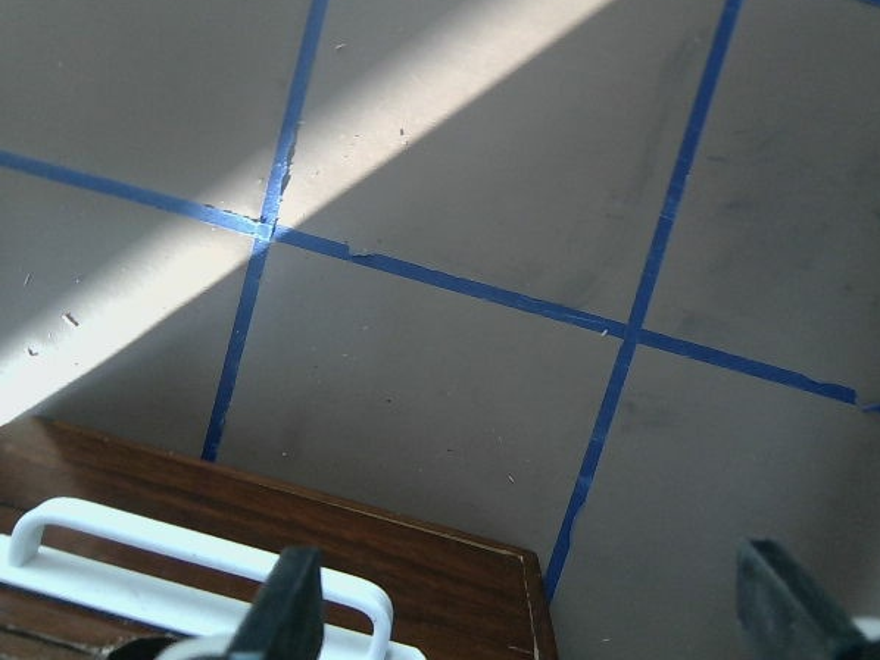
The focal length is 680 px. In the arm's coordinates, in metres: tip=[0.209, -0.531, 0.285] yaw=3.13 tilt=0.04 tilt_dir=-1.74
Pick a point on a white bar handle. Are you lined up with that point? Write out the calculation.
White bar handle: at (171, 541)
Spot straight below the gripper: (494, 369)
Offset right in the image ≈ -0.140 m
Offset up in the image ≈ -0.046 m
Image right, in the arm's axes = (cos(yaw), sin(yaw)) = (cos(3.13), sin(3.13)) = (-1.000, 0.012)
Image up, in the arm's axes = (-sin(yaw), cos(yaw)) = (-0.012, -1.000)
Move = offset right × image right + offset up × image up = -0.140 × (-1.000, 0.012) + (-0.046) × (-0.012, -1.000) = (0.141, 0.044) m
Target = tip + move = (0.209, -0.531) + (0.141, 0.044) = (0.350, -0.487) m
Distance to move = √(0.141² + 0.044²) = 0.148 m
Lined up (within 0.02 m)? 0.148 ≥ 0.02, so no
